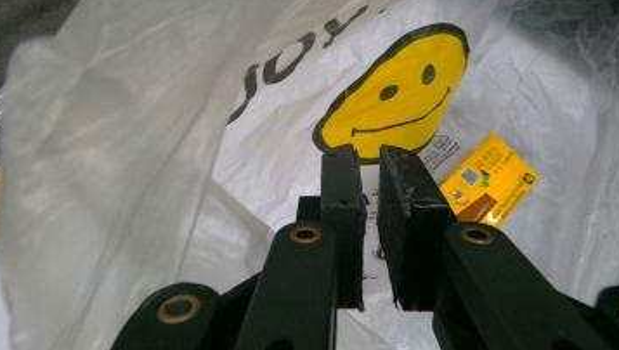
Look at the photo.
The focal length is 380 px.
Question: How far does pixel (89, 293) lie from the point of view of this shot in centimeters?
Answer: 27.3 centimetres

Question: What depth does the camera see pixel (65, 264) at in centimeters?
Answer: 27.8 centimetres

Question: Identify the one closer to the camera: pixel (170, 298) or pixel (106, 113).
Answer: pixel (170, 298)

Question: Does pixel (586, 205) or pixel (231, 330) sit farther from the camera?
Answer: pixel (586, 205)

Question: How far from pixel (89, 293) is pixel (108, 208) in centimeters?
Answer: 6.2 centimetres

